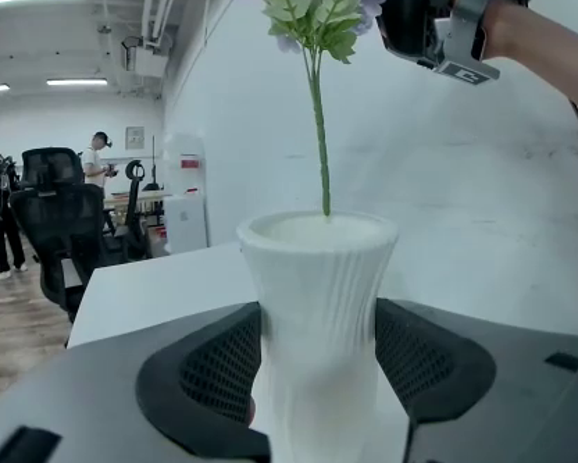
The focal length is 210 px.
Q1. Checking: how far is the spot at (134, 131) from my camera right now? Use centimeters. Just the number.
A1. 455.9

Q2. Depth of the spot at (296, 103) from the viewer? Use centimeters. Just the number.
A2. 59.6

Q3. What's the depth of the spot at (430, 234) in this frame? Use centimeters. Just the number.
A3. 35.5

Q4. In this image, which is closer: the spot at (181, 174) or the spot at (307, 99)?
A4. spot at (307, 99)

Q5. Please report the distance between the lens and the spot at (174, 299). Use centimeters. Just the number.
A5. 46.0

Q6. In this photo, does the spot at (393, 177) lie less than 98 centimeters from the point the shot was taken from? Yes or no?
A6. Yes.

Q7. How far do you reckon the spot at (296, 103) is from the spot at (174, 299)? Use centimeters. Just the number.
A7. 64.6

